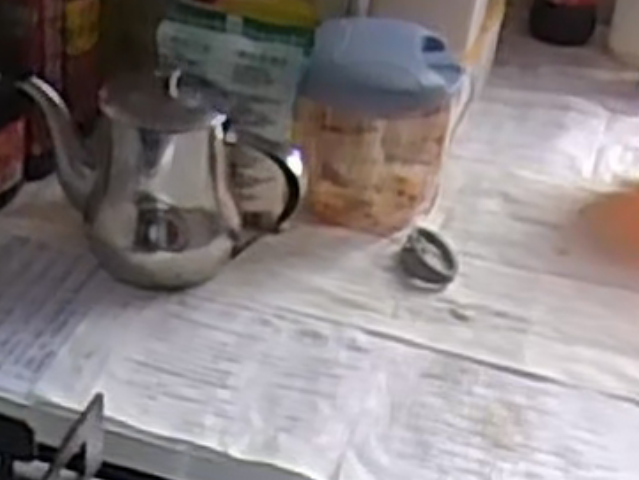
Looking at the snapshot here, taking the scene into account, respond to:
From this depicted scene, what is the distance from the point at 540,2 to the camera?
4.330 feet

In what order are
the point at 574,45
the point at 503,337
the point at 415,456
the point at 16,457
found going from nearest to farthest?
1. the point at 16,457
2. the point at 415,456
3. the point at 503,337
4. the point at 574,45

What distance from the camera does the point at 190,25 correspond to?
966 mm

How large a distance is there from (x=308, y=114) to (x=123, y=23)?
0.695ft

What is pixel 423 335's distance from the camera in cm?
91.4

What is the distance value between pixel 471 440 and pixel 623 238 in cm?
28.6

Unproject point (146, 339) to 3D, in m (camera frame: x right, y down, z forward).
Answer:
(-0.111, 0.063, 0.880)

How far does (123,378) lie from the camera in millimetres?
846

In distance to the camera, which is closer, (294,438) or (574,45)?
(294,438)

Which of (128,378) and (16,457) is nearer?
(16,457)

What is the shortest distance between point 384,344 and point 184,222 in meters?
0.15

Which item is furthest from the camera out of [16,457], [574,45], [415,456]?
[574,45]

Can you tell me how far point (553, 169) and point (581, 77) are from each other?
0.666ft

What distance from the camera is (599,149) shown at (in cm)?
117.9

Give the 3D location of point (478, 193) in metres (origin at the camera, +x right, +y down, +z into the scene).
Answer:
(0.124, -0.036, 1.078)

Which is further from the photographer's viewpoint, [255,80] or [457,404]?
[255,80]

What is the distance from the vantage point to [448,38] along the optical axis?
1.07 metres

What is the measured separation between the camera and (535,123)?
1.19 meters

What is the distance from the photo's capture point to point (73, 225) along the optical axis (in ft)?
3.25

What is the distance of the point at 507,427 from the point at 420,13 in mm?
363

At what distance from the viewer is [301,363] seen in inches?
34.45

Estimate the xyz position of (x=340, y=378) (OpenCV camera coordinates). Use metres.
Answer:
(0.013, 0.086, 0.870)

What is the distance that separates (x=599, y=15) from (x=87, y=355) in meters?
0.72
